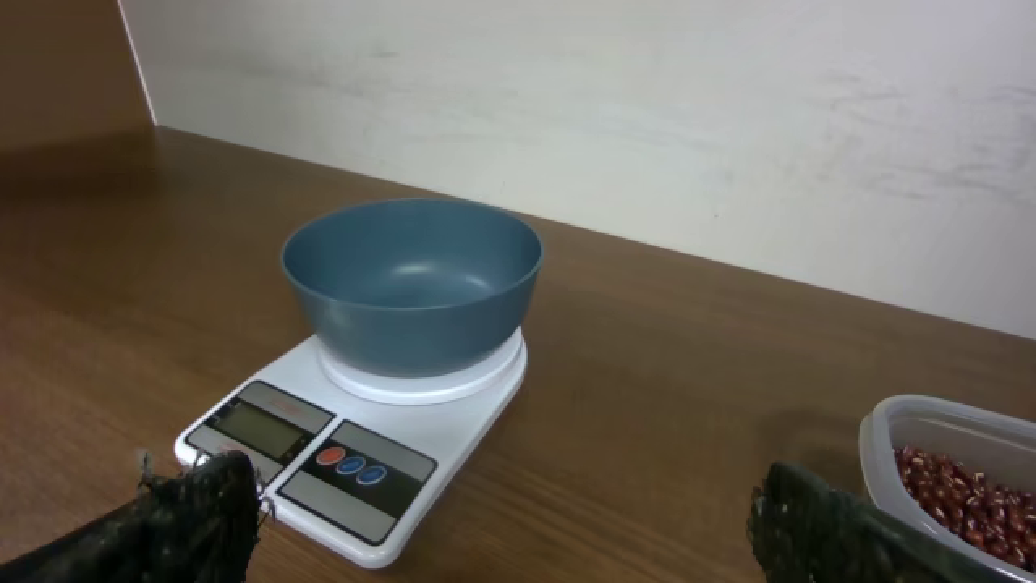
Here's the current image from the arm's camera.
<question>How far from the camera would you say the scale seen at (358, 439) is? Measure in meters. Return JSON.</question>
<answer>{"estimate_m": 0.304}</answer>
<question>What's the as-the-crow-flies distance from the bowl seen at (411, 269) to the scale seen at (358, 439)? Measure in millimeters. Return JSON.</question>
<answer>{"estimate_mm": 158}</answer>
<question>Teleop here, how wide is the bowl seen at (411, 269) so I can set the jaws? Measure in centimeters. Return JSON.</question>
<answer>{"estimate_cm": 13.5}</answer>
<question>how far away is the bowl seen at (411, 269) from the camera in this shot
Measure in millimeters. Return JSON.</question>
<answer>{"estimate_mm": 424}</answer>
